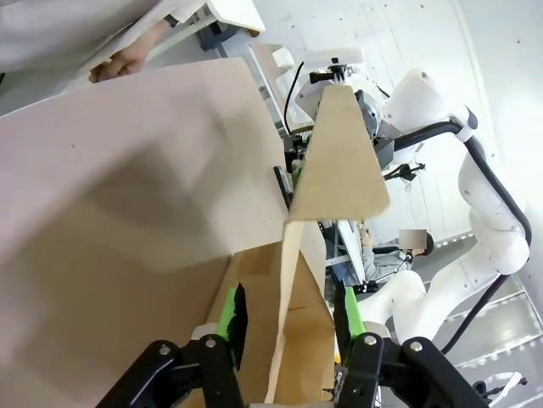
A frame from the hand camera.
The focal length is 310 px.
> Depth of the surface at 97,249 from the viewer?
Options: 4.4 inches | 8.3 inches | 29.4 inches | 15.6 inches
8.3 inches
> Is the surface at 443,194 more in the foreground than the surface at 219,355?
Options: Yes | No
No
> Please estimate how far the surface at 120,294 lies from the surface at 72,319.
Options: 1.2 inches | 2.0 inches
2.0 inches
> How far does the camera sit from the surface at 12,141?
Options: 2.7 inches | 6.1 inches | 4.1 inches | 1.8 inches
6.1 inches
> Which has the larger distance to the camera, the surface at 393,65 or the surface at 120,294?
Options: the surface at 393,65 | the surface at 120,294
the surface at 393,65
